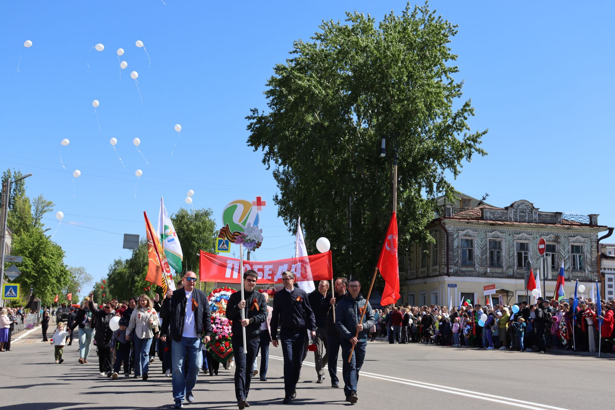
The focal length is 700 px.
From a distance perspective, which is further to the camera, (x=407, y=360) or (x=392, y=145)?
(x=392, y=145)

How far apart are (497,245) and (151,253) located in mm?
39364

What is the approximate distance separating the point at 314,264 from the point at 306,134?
84.7 ft

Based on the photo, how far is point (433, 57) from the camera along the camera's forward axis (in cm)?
4072

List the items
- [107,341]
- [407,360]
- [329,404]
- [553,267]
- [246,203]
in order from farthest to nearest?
[553,267], [407,360], [107,341], [246,203], [329,404]

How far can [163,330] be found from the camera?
10.8 m

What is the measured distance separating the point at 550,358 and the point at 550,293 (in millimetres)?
32921

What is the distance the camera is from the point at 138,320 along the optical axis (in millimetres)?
14344

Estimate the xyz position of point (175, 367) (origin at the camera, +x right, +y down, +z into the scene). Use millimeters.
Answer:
(-1884, 2318, 9914)

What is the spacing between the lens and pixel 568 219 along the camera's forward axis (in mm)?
53469

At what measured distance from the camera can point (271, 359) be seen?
19891 mm

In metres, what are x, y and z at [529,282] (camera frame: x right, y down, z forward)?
(9.54, 3.30, 29.83)

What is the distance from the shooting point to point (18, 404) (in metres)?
10.1

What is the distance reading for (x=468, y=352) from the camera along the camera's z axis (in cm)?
2469

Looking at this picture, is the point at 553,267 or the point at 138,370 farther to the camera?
the point at 553,267

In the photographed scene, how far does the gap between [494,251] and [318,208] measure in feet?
51.2

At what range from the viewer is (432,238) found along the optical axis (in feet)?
142

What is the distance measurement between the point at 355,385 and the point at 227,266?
5861 millimetres

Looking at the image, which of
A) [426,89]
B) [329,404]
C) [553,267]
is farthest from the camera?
[553,267]

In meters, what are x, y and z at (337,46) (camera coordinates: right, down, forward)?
(1.86, -9.74, 42.75)

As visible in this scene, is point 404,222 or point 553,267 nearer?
point 404,222

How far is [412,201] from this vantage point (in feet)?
136

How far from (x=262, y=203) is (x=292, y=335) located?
3939 millimetres
